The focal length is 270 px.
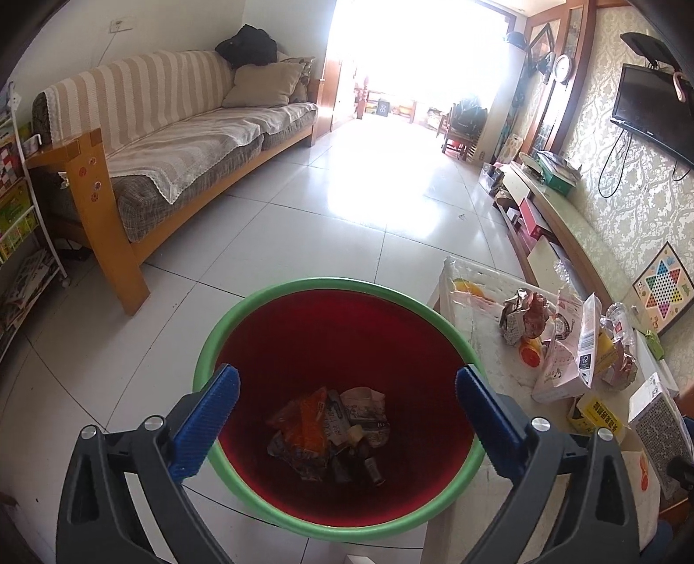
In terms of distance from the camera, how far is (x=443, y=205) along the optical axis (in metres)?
1.614

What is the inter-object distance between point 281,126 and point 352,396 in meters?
1.445

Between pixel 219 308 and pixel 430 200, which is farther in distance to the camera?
pixel 430 200

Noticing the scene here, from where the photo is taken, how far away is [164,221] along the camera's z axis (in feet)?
2.400

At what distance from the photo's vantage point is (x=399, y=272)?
3.453 ft

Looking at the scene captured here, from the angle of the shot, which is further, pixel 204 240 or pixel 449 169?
pixel 449 169

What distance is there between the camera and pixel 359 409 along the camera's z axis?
357mm

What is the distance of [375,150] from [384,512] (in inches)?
98.92

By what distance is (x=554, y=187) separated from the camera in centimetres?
133.0

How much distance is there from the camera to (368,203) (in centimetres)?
143.0

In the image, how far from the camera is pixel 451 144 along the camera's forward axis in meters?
2.828

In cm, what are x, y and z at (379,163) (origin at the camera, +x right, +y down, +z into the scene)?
(25.5, -93.5, 197.6)

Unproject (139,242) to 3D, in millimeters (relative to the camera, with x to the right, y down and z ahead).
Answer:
(-641, -128, 645)

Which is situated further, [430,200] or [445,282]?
[430,200]

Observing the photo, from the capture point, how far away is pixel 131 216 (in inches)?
22.02

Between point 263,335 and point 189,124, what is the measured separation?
1359mm

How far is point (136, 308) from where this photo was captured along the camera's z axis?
2.273 feet

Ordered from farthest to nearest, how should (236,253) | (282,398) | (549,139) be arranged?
1. (549,139)
2. (236,253)
3. (282,398)

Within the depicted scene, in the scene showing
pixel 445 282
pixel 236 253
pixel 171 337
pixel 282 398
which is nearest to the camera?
pixel 282 398

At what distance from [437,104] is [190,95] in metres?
3.991

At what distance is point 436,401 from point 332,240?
3.043ft

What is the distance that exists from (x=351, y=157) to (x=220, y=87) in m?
1.142

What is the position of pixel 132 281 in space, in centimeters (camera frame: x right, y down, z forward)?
(-67.6, -1.0, 65.5)
